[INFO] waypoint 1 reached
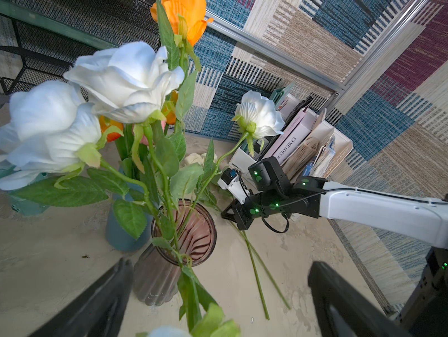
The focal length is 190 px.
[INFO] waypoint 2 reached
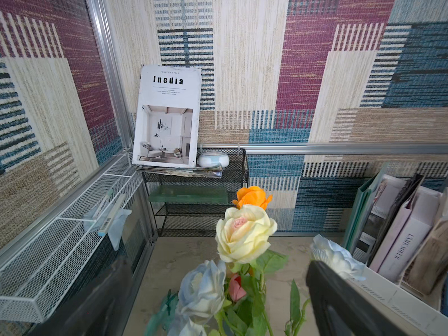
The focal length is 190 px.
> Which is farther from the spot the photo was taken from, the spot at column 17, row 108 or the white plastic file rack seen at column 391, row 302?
My answer is the white plastic file rack seen at column 391, row 302.
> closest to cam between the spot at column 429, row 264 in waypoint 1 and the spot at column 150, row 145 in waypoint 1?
The spot at column 150, row 145 in waypoint 1 is the nearer one.
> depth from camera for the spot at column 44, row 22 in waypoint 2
Depth: 356 mm.
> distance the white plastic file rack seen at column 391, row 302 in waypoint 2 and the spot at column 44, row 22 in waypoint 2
Close to 1093 mm.
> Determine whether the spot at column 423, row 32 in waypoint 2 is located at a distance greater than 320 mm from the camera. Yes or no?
yes
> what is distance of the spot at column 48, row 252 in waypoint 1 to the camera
Looks like 356 mm.
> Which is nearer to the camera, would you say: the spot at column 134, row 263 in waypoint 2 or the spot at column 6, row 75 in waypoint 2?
It's the spot at column 6, row 75 in waypoint 2.
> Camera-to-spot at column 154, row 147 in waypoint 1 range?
Depth: 187 mm.
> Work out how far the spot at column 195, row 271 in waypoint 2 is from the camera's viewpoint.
Roughly 275 mm from the viewpoint.
